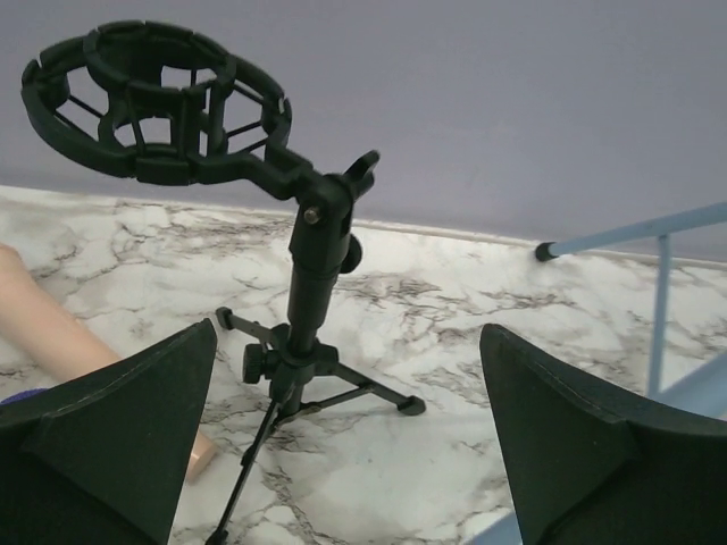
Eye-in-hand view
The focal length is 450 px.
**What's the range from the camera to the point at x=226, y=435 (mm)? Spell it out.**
two hundred eighty-nine millimetres

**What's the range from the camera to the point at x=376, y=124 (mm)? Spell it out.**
three hundred eighty-three millimetres

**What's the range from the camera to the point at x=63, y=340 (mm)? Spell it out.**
two hundred seventy-six millimetres

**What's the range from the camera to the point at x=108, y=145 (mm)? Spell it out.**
one hundred forty-nine millimetres

